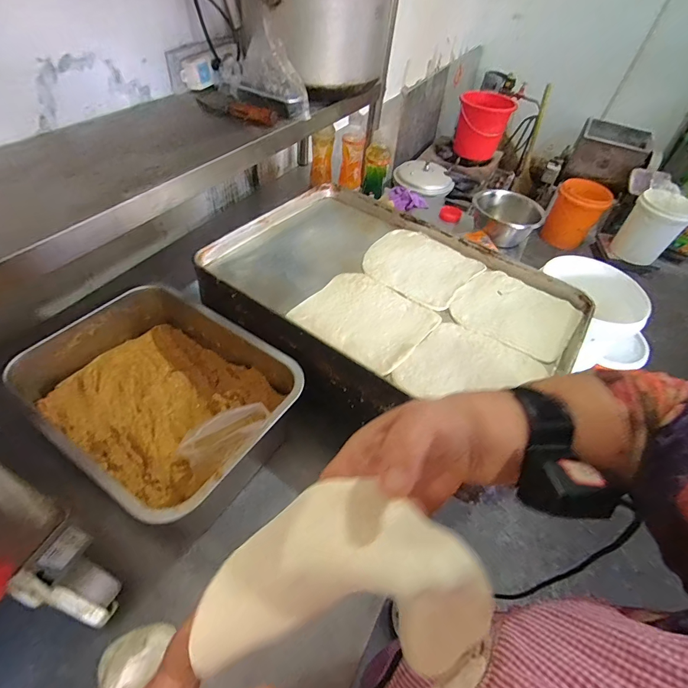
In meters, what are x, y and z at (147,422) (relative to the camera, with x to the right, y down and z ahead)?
(-0.293, 0.117, 0.570)

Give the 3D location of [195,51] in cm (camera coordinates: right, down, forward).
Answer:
(-31.8, -62.4, 81.6)

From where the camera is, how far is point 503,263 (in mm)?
734

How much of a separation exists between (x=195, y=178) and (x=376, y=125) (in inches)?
20.87

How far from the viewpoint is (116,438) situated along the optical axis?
55.8 centimetres

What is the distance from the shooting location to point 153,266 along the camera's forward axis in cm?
97.5

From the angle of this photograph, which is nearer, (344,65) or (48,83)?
(48,83)

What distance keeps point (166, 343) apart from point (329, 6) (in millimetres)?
709

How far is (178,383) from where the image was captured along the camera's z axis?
619 millimetres

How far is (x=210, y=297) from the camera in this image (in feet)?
2.21

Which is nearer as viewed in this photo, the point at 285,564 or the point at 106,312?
the point at 285,564

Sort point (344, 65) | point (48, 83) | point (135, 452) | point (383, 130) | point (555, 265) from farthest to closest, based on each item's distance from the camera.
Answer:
point (383, 130)
point (555, 265)
point (344, 65)
point (48, 83)
point (135, 452)

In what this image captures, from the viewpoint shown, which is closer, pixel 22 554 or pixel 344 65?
pixel 22 554

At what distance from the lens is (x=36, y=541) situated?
0.28 meters

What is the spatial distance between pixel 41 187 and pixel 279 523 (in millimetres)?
620

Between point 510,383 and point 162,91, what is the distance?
0.90 metres

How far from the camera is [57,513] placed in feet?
0.98

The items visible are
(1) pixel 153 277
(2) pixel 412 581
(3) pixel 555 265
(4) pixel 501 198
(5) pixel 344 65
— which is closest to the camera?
(2) pixel 412 581

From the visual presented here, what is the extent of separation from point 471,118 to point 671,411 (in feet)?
8.03

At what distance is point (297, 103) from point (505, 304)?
1.873 feet

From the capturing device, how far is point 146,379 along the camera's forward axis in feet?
2.00

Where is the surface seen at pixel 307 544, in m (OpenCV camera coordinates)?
(-0.019, 0.107, 0.203)

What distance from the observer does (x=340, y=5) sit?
2.414 ft
